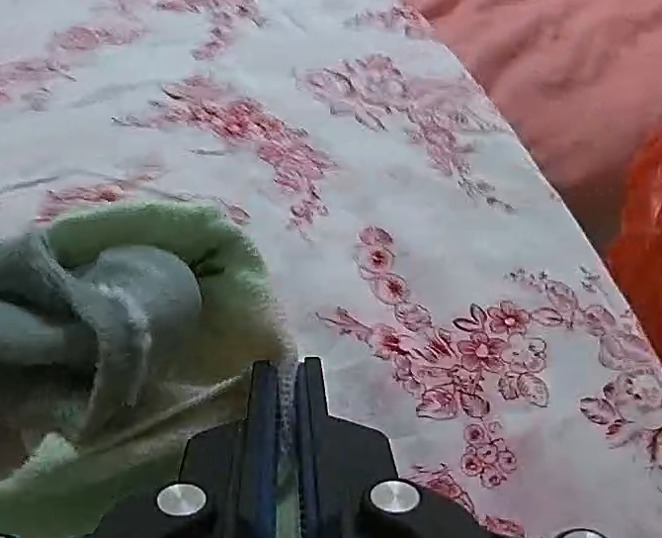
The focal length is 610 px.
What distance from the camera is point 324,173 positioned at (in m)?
0.171

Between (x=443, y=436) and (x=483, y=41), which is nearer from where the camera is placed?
(x=443, y=436)

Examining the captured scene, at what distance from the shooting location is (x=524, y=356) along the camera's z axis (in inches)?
5.53

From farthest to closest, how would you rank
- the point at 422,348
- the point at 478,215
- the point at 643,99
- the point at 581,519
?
the point at 643,99 → the point at 478,215 → the point at 422,348 → the point at 581,519

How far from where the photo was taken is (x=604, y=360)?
0.141m

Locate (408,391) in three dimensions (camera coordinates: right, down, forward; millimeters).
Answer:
(17, 27, 134)

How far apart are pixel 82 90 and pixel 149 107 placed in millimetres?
28

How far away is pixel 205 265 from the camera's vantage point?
0.117m

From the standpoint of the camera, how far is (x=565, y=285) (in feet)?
0.503

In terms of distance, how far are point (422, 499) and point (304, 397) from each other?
3.3cm

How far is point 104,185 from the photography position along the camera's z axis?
163 millimetres

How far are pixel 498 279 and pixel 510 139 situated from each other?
5.4 centimetres

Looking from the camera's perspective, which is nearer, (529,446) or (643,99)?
(529,446)

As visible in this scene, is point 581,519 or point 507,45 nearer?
point 581,519

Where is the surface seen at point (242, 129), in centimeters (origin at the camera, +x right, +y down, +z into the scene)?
(-2.6, -4.2, 17.9)

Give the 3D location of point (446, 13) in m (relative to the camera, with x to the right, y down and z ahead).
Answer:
(0.144, -0.308, 0.688)

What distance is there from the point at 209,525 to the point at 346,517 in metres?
0.018

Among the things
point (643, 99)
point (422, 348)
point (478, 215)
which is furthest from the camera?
point (643, 99)

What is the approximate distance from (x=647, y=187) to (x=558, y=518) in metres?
0.122

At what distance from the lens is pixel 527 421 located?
0.131 meters

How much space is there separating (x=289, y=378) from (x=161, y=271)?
32 millimetres

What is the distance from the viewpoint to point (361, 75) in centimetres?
19.8

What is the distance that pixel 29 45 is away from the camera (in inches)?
7.95
